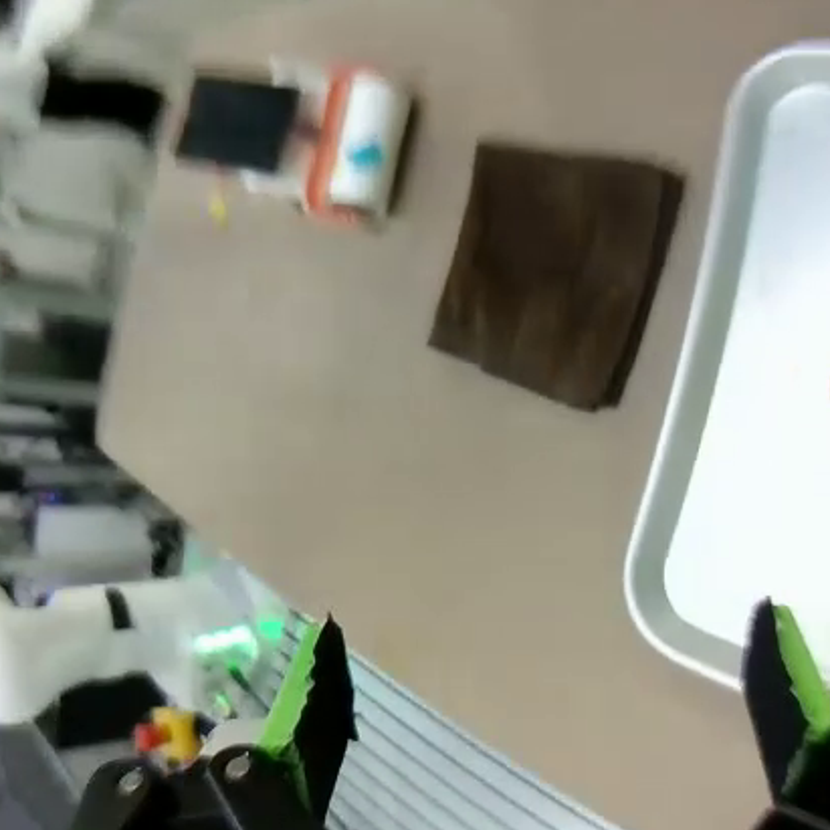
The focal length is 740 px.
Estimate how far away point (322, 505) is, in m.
0.62
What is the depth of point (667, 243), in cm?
41.9
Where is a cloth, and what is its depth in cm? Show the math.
Location: (556, 275)
Edge pixels: (526, 388), (584, 153)
Apparent span = √((584 − 526)² + (388 − 153)²) = 242 px
True span ≈ 16.1 cm
Distance = focal length × true span / apparent span = 740 × 16.1 / 242 = 49.2 cm
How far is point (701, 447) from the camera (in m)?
0.40
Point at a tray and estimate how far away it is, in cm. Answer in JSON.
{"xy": [713, 437], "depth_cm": 39.4}
